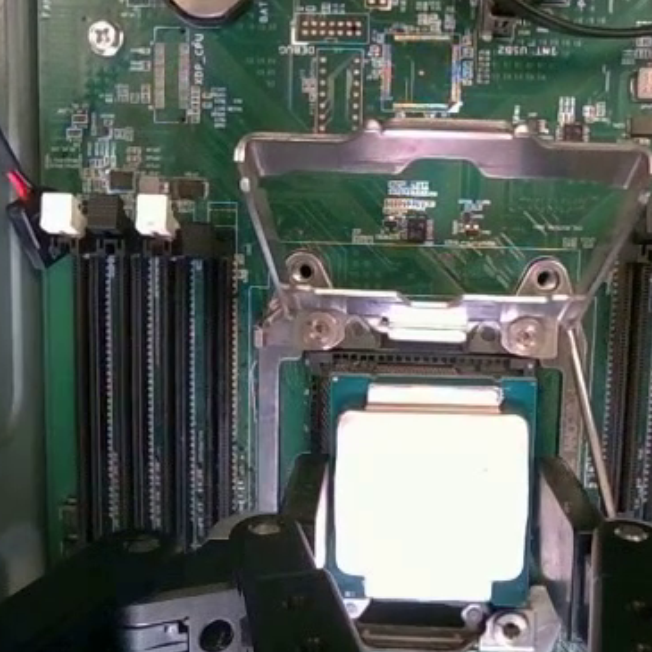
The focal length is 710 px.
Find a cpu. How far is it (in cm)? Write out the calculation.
Location: (431, 517)
Edge pixels: (422, 383), (422, 602)
Size in pixels = 602 - 383 = 219 px
True size ≈ 4.6 cm
Distance from the camera = focal length × true size / size in pixels = 710 × 4.6 / 219 = 14.9 cm
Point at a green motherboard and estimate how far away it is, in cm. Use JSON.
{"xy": [338, 70], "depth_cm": 16.1}
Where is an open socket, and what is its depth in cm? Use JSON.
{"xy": [417, 338], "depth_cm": 15.9}
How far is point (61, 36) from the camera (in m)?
0.163
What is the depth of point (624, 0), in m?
0.156
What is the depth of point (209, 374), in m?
0.166
